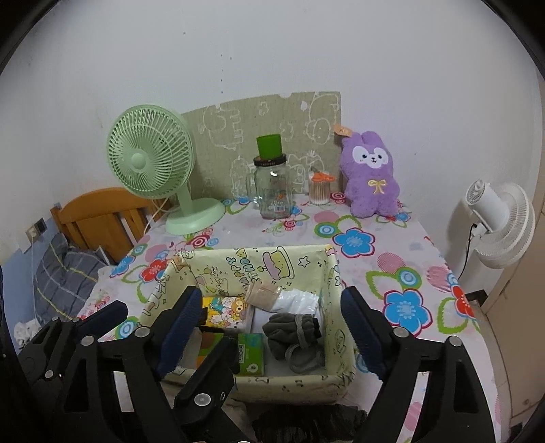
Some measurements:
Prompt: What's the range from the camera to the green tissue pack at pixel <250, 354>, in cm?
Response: 19.6 cm.

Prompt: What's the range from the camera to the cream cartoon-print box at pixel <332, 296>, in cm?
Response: 18.2 cm.

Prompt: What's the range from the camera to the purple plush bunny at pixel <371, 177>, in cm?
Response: 41.2 cm.

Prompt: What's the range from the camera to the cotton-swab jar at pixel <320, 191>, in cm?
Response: 49.5 cm.

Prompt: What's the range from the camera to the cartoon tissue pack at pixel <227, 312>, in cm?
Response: 24.7 cm.

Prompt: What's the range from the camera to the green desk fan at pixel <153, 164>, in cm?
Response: 34.4 cm.

